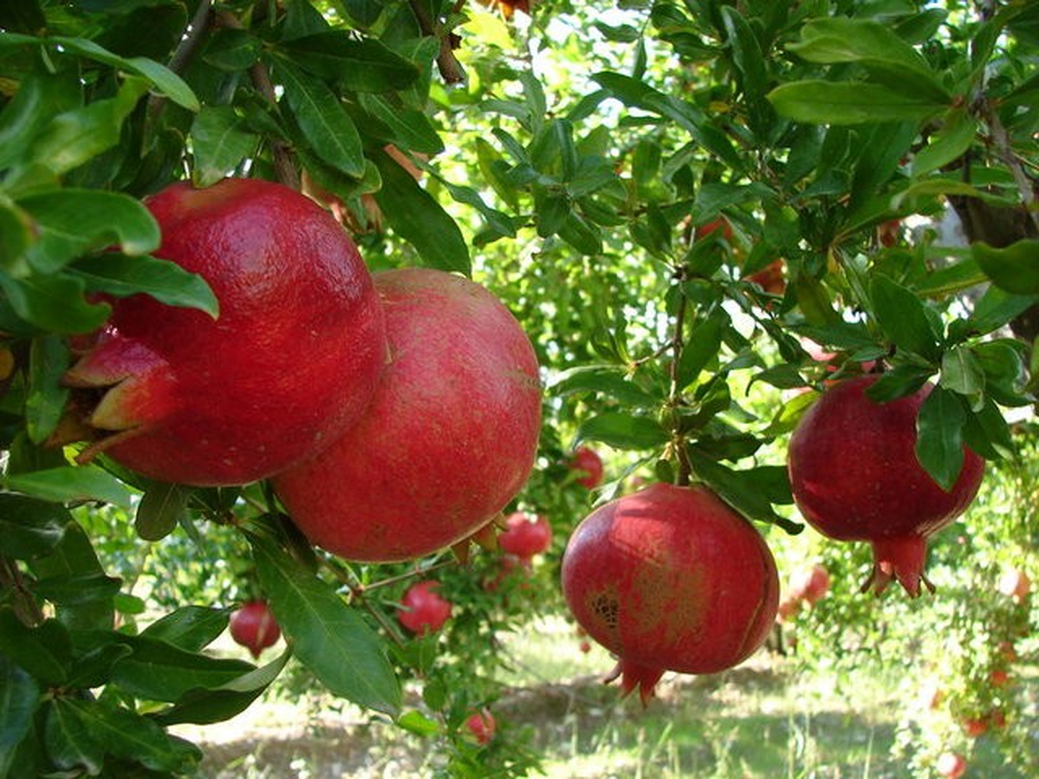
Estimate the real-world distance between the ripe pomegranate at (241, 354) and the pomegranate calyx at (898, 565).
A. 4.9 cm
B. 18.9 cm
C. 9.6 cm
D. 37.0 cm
D.

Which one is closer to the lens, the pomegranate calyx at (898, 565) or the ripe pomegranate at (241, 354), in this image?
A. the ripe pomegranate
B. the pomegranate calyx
A.

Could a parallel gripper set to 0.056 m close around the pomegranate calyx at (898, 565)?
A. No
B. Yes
B.

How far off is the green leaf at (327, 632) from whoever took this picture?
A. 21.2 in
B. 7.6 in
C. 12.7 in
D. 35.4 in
A.

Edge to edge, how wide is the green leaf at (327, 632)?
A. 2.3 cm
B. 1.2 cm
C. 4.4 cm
A.

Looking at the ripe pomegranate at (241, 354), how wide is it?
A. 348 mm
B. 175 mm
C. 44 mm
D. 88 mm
D.

